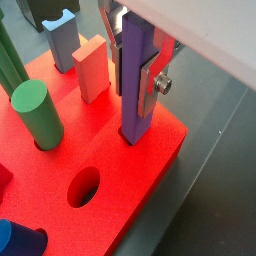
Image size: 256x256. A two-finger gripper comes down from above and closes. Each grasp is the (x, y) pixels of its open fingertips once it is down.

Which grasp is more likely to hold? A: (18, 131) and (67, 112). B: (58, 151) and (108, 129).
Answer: A

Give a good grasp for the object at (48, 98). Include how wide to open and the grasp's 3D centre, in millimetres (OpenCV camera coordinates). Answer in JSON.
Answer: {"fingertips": [[18, 138], [65, 104]], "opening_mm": 54, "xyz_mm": [-89, -7, 170]}

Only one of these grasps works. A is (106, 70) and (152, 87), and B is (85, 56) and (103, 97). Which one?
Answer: B

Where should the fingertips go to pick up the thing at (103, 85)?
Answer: [[66, 95], [117, 58]]

